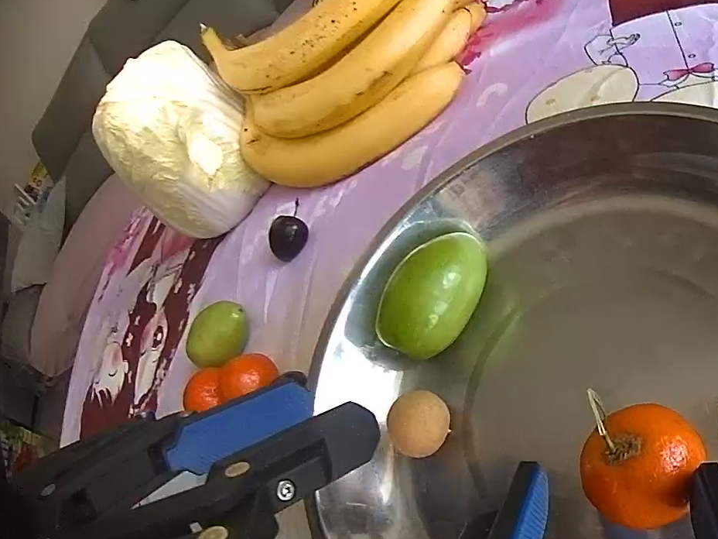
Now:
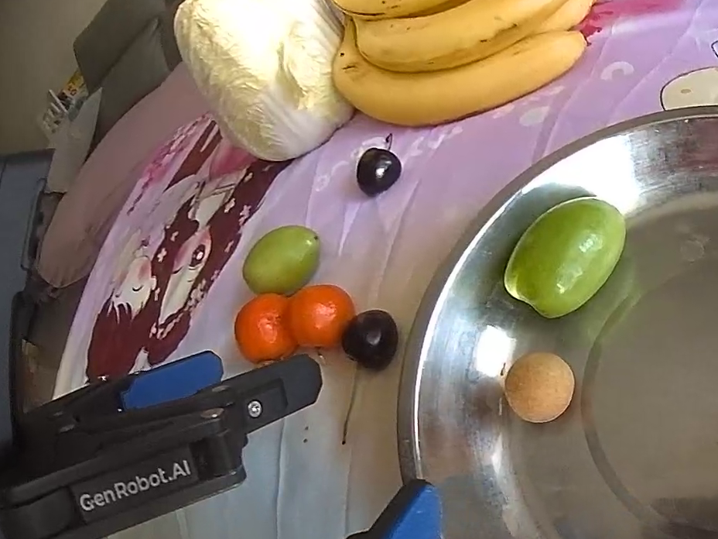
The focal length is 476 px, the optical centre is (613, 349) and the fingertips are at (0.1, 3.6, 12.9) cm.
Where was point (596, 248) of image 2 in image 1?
[455, 284]
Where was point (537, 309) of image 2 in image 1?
[406, 352]
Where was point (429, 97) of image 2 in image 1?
[325, 157]
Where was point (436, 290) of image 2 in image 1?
[322, 348]
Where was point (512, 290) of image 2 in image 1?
[381, 339]
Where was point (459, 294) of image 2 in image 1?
[342, 348]
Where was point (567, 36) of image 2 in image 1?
[444, 69]
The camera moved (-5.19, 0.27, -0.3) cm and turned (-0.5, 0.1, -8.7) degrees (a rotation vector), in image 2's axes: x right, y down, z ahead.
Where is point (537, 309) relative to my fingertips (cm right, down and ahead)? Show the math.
Match in image 1: (406, 352)
Lens distortion: too large to triangulate
Estimated depth ≈ 17.9 cm
Right of the camera = (x − centre x) × depth ÷ focal length = (537 − 613) × 17.9 ÷ 476 = -2.9 cm
Down from the camera = (y − centre y) × depth ÷ focal length = (309 − 349) × 17.9 ÷ 476 = -1.5 cm
From the fingertips = (right, down, depth) − fingertips = (-2.9, -1.5, 17.9) − (0.1, 3.6, 12.9) = (-3.0, -5.1, 5.0) cm
Between the fingers? no
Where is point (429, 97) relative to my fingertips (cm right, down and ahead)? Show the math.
Match in image 1: (325, 157)
Lens distortion: too large to triangulate
Estimated depth ≈ 25.0 cm
Right of the camera ≈ -11.5 cm
Down from the camera ≈ -15.6 cm
From the fingertips = (right, down, depth) − fingertips = (-11.5, -15.6, 25.0) − (0.1, 3.6, 12.9) = (-11.6, -19.2, 12.1) cm
Between the fingers? no
